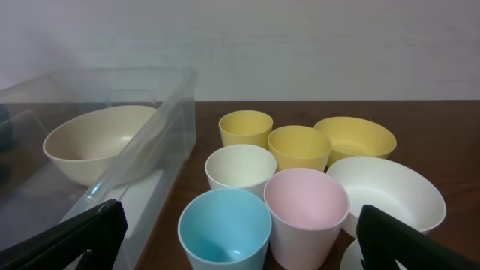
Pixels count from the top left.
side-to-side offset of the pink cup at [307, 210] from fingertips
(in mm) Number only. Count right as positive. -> 74
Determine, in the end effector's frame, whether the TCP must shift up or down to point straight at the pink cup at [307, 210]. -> down
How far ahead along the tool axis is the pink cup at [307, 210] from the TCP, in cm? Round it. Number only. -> 13
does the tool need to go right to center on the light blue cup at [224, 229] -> No
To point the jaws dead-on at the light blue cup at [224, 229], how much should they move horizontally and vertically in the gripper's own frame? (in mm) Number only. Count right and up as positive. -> [-14, -123]
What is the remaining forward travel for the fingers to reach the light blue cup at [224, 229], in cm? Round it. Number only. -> 11
